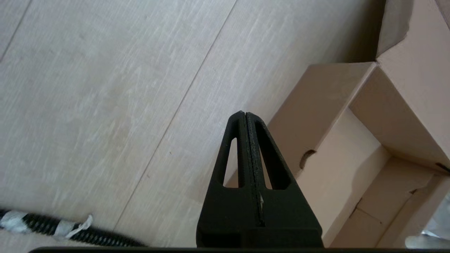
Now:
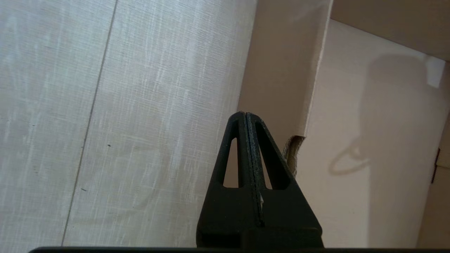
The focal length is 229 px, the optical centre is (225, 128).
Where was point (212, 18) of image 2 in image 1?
[250, 88]
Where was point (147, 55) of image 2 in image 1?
[207, 103]
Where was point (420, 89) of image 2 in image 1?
[364, 154]
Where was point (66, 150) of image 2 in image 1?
[144, 150]
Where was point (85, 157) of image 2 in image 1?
[154, 157]
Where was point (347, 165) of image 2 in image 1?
[307, 193]
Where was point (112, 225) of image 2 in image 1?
[157, 201]
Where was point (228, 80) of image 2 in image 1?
hidden
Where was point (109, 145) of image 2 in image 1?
[170, 152]
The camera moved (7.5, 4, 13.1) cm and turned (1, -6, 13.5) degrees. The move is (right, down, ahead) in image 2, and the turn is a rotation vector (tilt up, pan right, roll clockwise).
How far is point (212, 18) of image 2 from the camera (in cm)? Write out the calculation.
In image 1: (250, 88)
Lens distortion: small
Corrected for the turn = (250, 88) rotated by (-1, 6, -13.5) degrees = (265, 84)
Disparity in y = 84 − 18 = 66 px
Pixels from centre = 84 − 128 = -44 px
Depth = (focal length × move down − pixels from centre × move ahead) / disparity = (229 × 4 − (-44) × 13.1) / 66 = (916 − (-576.4)) / 66 = 1492.4 / 66 = 22.6 cm
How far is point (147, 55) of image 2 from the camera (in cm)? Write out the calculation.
In image 1: (207, 103)
Lens distortion: small
Corrected for the turn = (207, 103) rotated by (-1, 6, -13.5) degrees = (226, 109)
Disparity in x = 226 − 147 = 79 px
Pixels from centre = 226 − 225 = 1 px
Depth = (focal length × move right − pixels from centre × move ahead) / disparity = (229 × 7.5 − 1 × 13.1) / 79 = (1717.5 − 13.1) / 79 = 1704.4 / 79 = 21.6 cm
